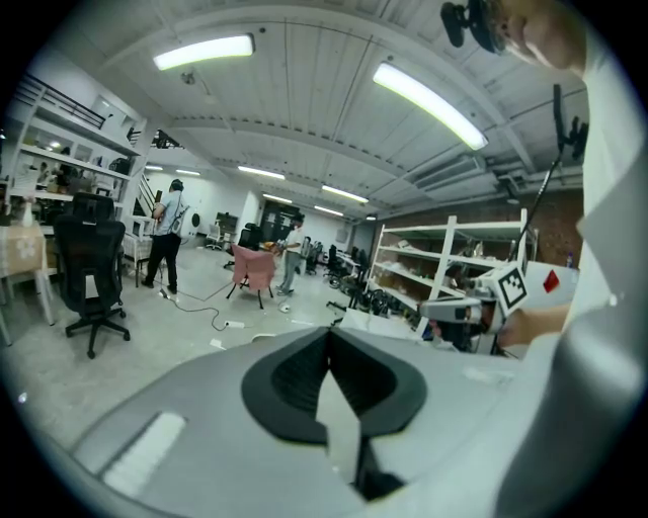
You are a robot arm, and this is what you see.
1. nearer the camera? point (357, 217) or point (426, 232)
Answer in JSON.
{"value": "point (426, 232)"}
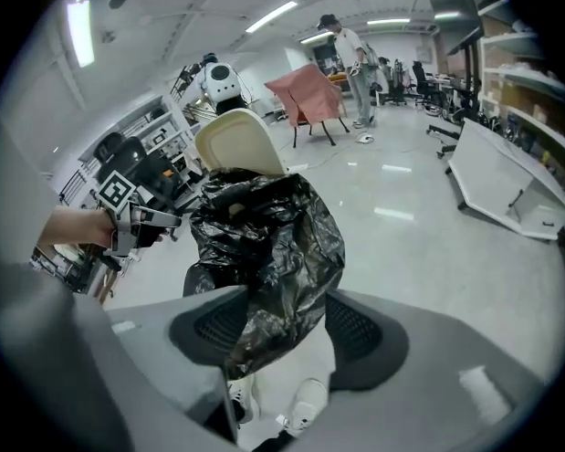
2. nearer the camera? point (306, 106) or point (199, 118)
Answer in JSON.
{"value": "point (306, 106)"}
